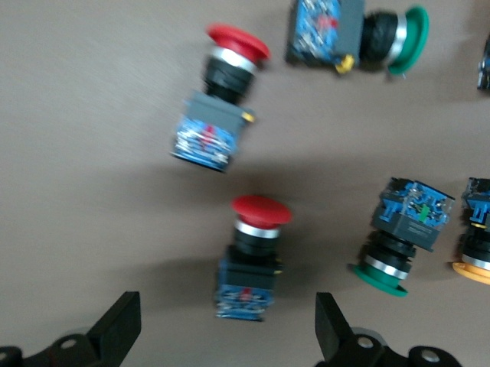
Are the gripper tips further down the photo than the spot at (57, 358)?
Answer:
no
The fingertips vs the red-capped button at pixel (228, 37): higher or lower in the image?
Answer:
lower
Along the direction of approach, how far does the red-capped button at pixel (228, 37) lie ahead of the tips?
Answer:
approximately 0.9 cm
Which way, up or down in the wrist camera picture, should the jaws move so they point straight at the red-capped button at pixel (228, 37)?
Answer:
up
